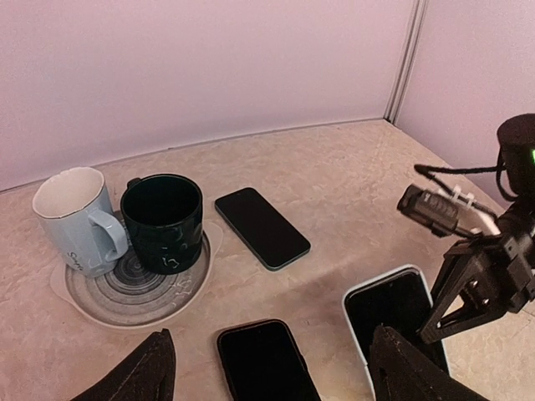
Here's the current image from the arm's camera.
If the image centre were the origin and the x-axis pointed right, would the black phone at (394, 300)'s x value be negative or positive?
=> positive
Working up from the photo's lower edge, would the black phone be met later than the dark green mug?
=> no
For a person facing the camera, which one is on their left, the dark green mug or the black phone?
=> the black phone
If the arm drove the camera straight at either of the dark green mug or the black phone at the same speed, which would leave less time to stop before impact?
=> the black phone
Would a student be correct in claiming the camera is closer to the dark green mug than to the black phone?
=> no
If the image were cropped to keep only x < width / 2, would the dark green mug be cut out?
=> no
